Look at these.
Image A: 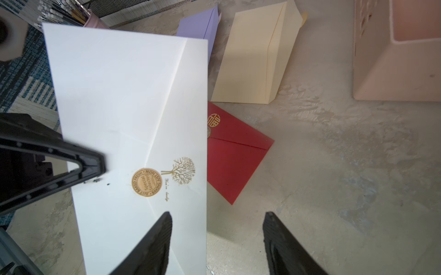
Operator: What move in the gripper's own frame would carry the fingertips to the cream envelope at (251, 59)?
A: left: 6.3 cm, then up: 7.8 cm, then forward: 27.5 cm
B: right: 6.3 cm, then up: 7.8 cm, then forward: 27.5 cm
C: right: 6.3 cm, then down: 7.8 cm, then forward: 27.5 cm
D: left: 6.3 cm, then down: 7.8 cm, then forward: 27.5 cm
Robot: B
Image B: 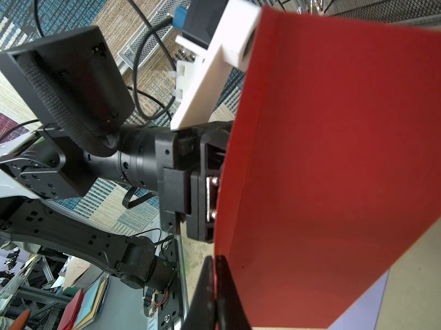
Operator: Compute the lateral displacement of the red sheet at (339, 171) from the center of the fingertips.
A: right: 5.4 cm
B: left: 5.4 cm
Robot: A
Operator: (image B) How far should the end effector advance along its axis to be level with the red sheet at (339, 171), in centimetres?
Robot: 0.9 cm
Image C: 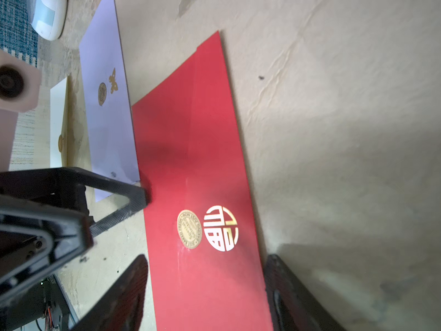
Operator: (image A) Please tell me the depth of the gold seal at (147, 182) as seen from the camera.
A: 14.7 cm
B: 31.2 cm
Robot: A
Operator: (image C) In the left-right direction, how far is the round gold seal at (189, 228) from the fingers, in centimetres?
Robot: left: 1.4 cm
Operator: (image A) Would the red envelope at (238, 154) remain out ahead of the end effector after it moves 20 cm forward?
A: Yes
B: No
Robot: B
